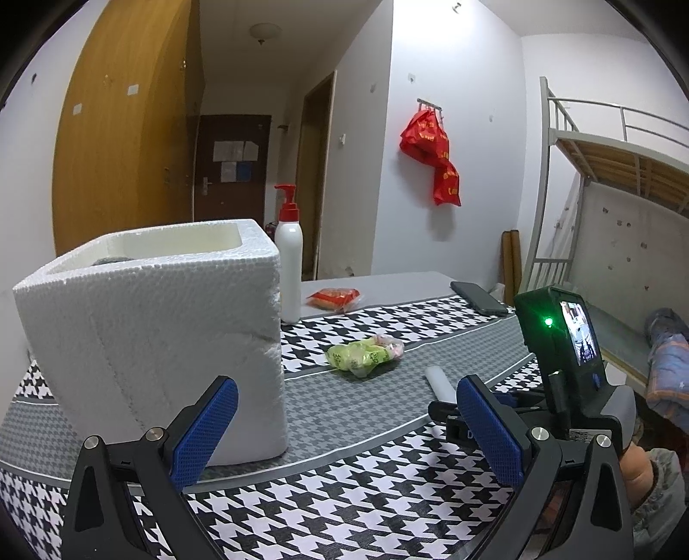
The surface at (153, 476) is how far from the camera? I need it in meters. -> around 0.045 m
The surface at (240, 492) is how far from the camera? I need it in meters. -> around 0.146 m
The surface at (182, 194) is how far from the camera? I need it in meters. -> around 2.245 m
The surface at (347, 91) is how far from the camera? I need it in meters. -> around 1.501 m
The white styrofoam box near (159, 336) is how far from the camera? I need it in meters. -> around 0.109 m
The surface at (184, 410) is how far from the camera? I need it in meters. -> around 0.079 m
